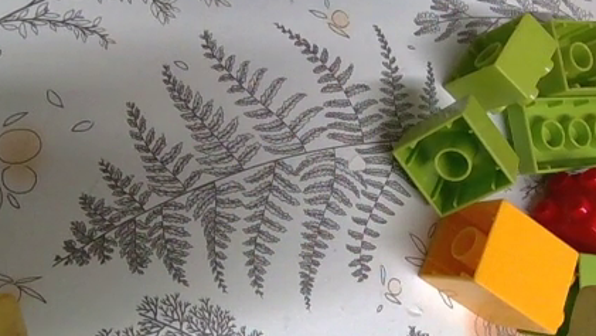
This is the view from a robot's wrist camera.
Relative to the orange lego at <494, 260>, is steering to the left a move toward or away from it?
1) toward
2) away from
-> 2
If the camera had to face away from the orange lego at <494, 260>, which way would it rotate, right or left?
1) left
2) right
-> 1
